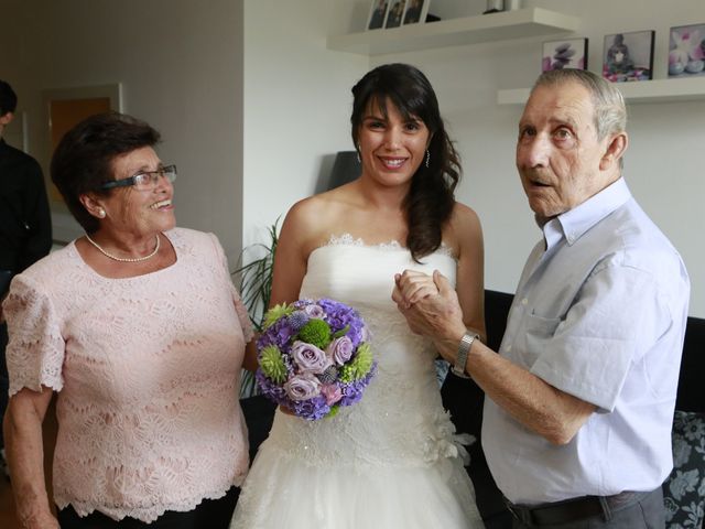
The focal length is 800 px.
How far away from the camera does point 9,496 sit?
398 cm

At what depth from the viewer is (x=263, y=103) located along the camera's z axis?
450cm

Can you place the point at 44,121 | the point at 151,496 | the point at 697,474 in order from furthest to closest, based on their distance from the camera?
1. the point at 44,121
2. the point at 697,474
3. the point at 151,496

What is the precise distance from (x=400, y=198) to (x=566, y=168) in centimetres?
72

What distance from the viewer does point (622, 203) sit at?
1.67m

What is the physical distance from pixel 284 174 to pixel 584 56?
180 centimetres

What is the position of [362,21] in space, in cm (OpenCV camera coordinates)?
(6, -146, 478)

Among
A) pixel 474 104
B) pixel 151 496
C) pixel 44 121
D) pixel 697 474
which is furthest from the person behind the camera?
pixel 44 121

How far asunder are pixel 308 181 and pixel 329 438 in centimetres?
278

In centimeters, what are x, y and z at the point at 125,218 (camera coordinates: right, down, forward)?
(-57, -12, 201)

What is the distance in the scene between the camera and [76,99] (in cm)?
582

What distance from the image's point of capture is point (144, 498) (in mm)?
1914

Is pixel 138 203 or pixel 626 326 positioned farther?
pixel 138 203

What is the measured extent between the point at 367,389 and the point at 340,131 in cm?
295

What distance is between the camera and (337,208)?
2.29 metres

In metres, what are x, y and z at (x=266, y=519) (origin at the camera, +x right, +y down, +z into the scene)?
(-0.23, 0.68, 2.12)

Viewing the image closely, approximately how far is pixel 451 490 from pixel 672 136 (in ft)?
7.12

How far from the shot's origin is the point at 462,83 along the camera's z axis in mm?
4359

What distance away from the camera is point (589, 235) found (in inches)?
64.7

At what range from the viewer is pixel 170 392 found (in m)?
1.96

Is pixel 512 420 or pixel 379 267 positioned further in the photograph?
pixel 379 267

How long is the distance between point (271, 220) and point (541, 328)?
3.11m

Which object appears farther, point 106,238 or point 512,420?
point 106,238
